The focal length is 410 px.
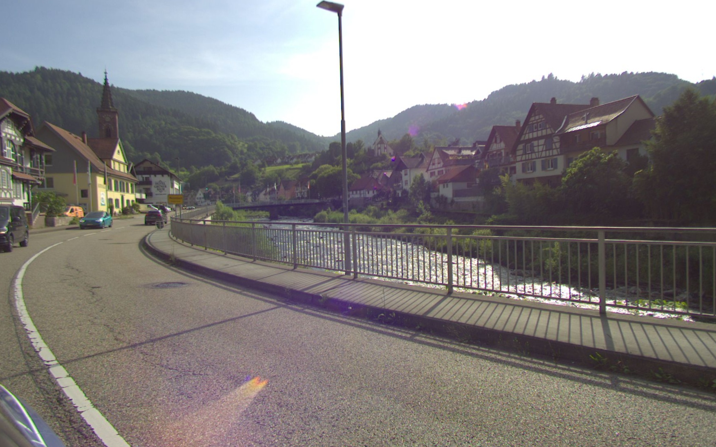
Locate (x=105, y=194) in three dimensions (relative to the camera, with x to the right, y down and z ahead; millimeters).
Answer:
(-35723, -4040, 56838)

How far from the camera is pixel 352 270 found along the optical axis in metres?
8.99

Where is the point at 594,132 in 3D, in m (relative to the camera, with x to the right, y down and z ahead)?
(27.28, -10.17, 47.33)

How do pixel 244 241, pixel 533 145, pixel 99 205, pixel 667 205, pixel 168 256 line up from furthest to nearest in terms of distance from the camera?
1. pixel 99 205
2. pixel 533 145
3. pixel 667 205
4. pixel 168 256
5. pixel 244 241

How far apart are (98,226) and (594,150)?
5278 cm

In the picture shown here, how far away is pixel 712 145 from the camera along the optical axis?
101 feet

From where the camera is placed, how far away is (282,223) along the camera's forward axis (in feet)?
36.2

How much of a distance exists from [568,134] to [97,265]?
52.2m

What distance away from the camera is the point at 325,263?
1003 centimetres

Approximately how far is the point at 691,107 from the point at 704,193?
22.3 feet

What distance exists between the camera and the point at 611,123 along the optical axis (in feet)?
146

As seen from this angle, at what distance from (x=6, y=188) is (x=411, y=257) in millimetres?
38822

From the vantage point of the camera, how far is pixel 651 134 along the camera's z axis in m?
41.1

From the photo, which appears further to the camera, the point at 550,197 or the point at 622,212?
the point at 550,197

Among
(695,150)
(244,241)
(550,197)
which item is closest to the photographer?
(244,241)

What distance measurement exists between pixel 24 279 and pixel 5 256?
23.1 ft

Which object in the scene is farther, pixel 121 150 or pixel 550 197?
pixel 121 150

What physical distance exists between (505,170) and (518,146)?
9.28 metres

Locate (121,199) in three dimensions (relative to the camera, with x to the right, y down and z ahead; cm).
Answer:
(-4332, -436, 7358)

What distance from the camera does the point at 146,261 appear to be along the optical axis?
15065mm

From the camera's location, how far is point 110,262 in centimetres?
1436

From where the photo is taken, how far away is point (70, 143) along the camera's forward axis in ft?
197
